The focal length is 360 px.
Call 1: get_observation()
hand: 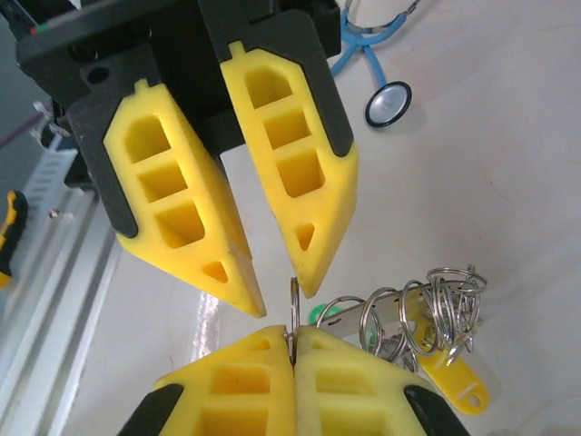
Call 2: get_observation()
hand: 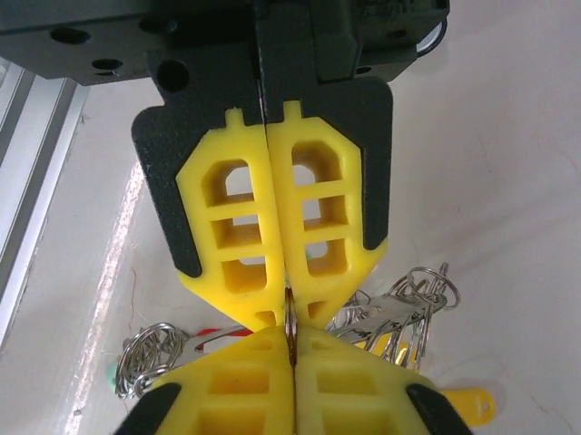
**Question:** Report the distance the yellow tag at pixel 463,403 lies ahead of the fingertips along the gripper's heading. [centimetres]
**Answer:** 8.3

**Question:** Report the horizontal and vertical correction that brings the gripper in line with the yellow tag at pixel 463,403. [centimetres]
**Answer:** right: 11.1, down: 13.9

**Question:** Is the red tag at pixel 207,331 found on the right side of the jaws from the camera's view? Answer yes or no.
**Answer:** no

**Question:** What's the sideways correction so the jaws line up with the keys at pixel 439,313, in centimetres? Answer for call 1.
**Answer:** right: 7.8

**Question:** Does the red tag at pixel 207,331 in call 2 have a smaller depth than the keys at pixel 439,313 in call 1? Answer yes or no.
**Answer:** no

